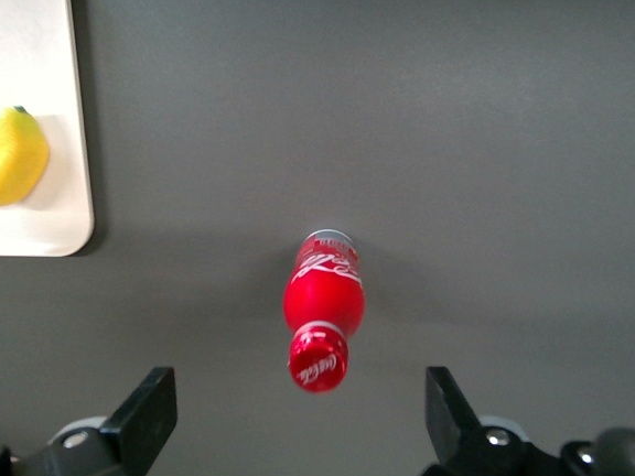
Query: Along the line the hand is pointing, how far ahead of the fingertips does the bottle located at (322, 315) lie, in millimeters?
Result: That'd be 65 millimeters.
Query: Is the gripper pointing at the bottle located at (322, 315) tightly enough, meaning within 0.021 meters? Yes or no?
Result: Yes
